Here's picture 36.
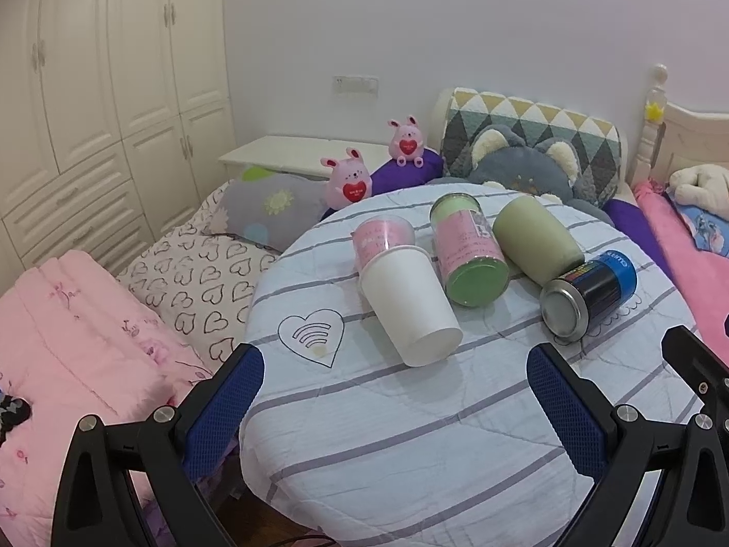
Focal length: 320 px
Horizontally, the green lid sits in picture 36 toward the right.
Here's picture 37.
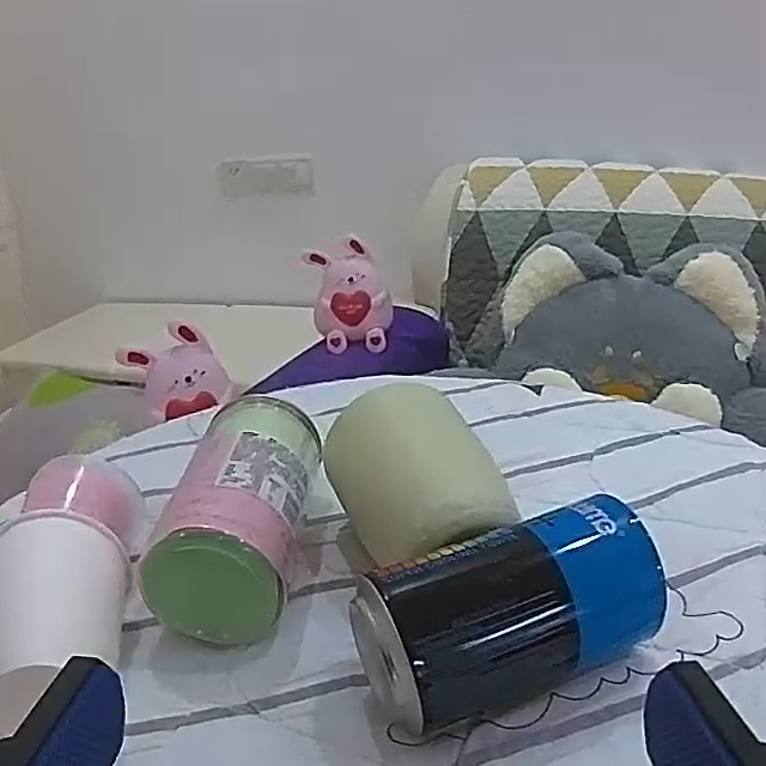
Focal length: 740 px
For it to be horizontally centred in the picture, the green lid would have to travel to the right.
